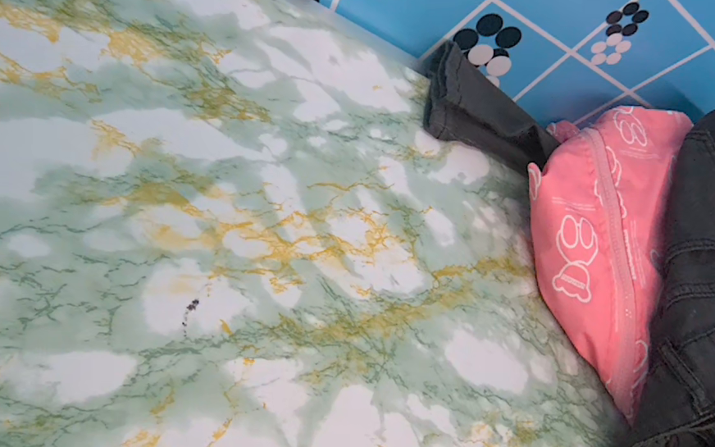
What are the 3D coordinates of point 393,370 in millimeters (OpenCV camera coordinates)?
(26, 93, 370)

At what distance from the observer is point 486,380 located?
0.41 m

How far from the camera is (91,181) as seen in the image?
30.3cm

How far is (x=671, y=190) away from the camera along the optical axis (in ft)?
1.73

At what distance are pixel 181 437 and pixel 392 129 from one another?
278 millimetres

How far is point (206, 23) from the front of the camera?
1.286 feet

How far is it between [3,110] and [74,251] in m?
0.08

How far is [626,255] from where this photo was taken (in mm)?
475

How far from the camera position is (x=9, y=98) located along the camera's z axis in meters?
0.30

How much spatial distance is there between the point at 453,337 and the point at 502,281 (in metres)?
0.08

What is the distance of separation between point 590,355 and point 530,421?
3.09 inches

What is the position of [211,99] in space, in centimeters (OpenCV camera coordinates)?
(-9.8, -7.8, 37.0)

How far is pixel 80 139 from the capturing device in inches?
12.19

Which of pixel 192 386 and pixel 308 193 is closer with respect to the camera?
pixel 192 386

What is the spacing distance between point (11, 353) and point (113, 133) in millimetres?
128

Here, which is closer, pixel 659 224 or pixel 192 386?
pixel 192 386

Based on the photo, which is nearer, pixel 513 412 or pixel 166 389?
pixel 166 389

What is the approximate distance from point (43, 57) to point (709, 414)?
0.50 meters

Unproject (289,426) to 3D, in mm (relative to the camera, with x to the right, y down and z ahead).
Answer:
(-38, 109, 315)

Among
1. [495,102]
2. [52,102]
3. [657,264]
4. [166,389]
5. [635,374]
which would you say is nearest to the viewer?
[166,389]

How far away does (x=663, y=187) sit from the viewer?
1.739ft

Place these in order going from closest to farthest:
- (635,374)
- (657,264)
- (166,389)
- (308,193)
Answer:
1. (166,389)
2. (308,193)
3. (635,374)
4. (657,264)

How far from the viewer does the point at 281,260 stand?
354 mm
